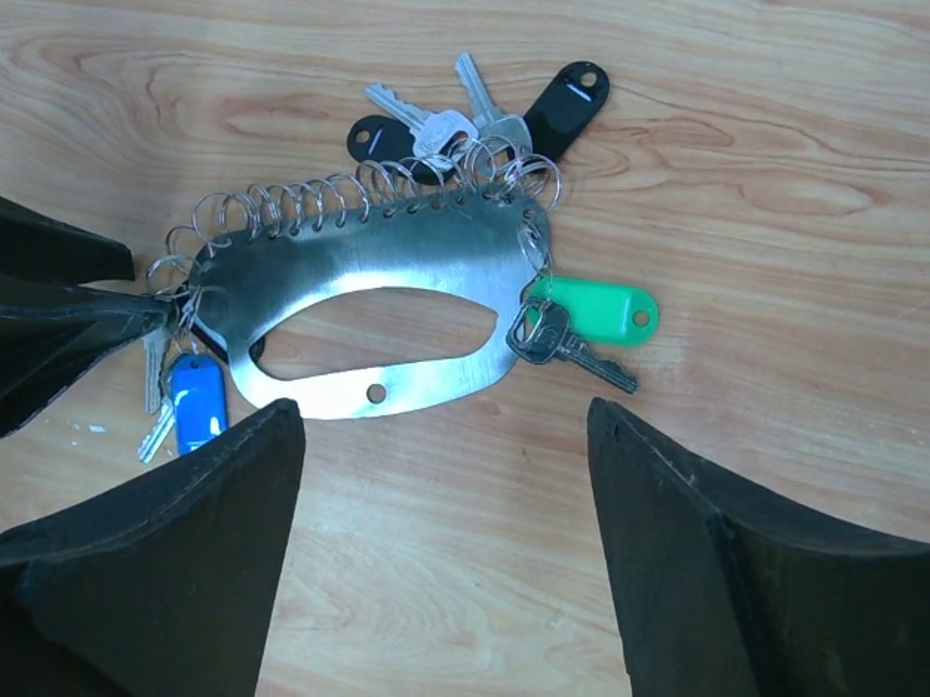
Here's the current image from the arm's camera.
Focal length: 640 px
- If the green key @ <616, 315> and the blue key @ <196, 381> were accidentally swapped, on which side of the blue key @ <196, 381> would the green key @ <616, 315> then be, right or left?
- Left.
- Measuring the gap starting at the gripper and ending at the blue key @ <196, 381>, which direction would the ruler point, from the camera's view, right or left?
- Left.
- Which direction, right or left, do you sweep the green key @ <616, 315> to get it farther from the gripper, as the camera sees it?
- Right.
